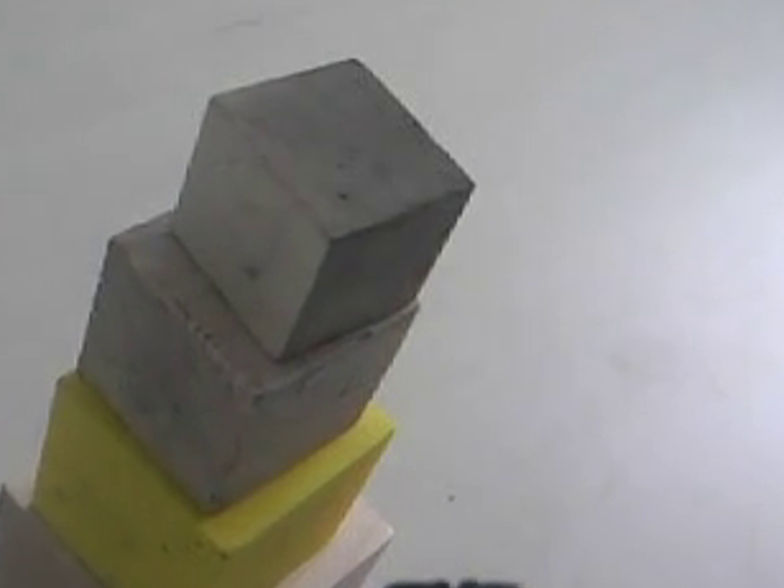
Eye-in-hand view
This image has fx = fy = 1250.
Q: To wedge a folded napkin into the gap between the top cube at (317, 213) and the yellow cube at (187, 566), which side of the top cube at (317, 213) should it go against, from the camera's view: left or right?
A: left
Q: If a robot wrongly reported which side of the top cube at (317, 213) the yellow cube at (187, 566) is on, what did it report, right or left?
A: right
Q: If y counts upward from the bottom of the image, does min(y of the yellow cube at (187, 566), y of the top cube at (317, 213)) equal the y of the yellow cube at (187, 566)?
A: yes
